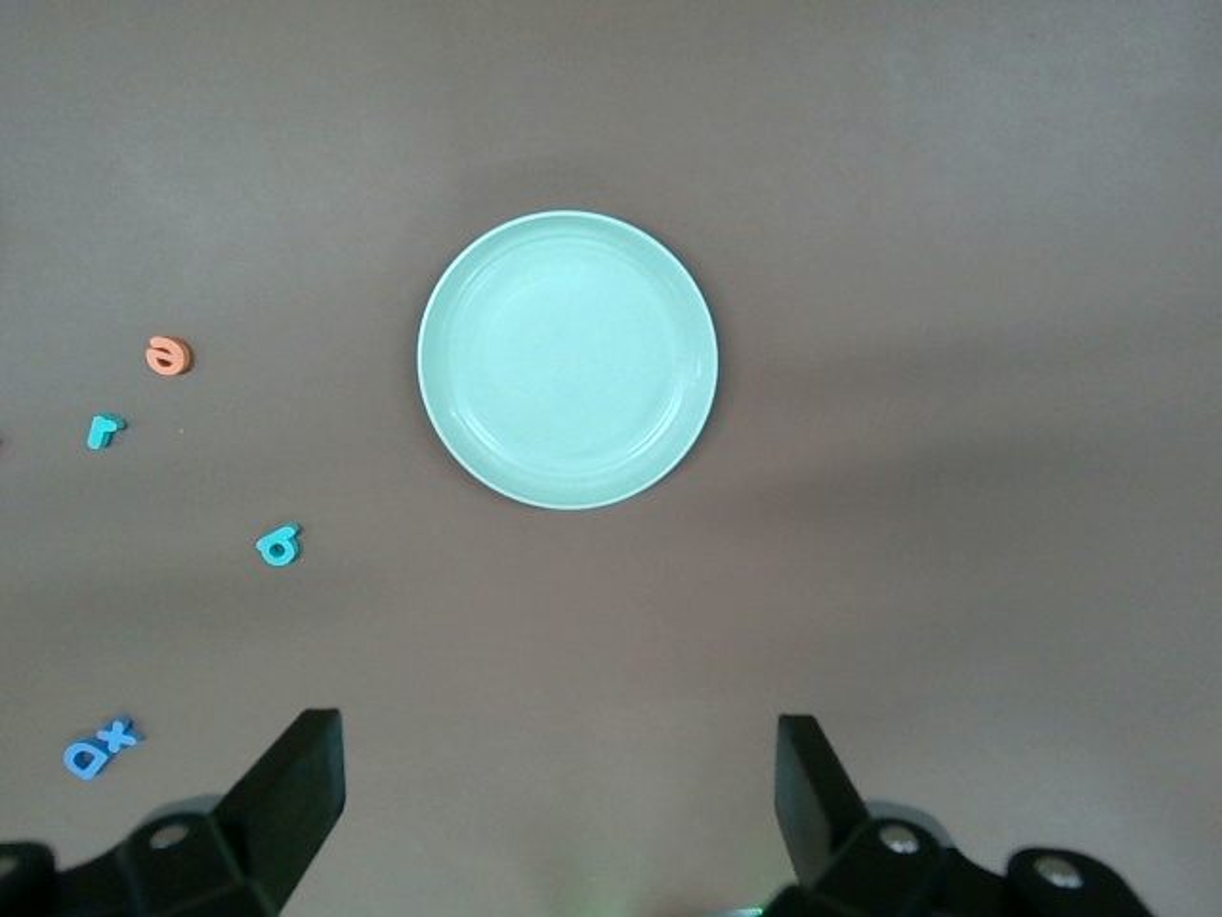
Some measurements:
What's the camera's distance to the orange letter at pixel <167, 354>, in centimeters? 49.7cm.
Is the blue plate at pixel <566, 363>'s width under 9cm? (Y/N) N.
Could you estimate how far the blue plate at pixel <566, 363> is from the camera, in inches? 20.1in.
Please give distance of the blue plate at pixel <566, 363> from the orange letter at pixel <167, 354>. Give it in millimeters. 270mm.
